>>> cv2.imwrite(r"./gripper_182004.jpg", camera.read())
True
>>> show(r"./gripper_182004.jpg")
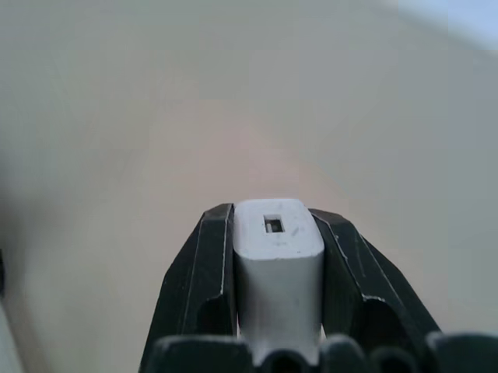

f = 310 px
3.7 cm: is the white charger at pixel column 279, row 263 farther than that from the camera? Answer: Yep.
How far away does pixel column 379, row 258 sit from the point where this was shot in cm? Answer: 6.8 cm.
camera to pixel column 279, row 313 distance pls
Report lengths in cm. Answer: 7.5 cm.
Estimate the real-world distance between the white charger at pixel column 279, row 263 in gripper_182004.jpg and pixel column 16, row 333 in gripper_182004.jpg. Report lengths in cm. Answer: 23.6 cm.
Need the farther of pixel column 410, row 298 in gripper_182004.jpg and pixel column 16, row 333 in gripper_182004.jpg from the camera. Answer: Pixel column 16, row 333 in gripper_182004.jpg.
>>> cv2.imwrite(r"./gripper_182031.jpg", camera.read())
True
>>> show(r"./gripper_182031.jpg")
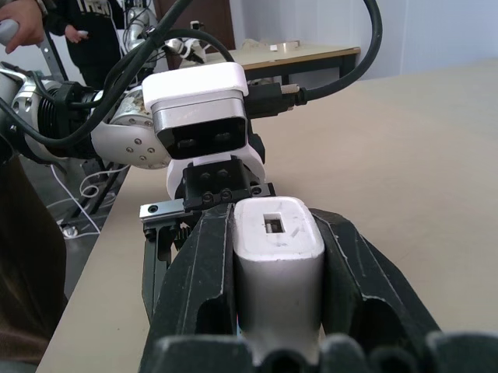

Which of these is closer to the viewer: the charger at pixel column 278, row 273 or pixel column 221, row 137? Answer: The charger at pixel column 278, row 273.
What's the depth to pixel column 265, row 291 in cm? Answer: 7.0 cm.
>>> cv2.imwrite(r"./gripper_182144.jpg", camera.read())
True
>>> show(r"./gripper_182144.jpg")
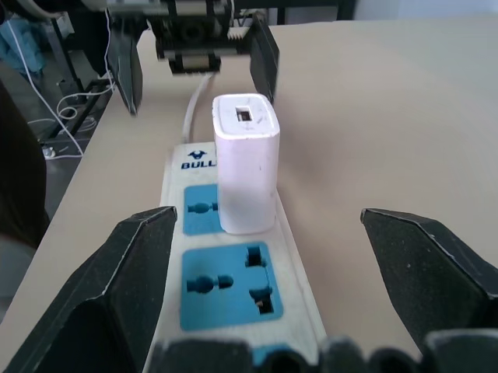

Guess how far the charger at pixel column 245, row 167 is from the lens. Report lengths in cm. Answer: 12.1 cm.
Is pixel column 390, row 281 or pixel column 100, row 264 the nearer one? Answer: Pixel column 100, row 264.
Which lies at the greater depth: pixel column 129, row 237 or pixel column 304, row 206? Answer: Pixel column 304, row 206.
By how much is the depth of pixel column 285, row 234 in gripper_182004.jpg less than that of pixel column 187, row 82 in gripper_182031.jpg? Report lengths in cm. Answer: 5.8 cm.
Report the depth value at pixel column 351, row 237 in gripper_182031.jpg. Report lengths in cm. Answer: 7.2 cm.
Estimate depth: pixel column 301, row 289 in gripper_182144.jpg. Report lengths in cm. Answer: 11.9 cm.
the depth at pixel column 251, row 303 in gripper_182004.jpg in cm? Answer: 7.4 cm.
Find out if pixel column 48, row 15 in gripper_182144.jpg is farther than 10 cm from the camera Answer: Yep.
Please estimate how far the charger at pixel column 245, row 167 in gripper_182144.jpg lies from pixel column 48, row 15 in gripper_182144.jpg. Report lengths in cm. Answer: 25.7 cm.
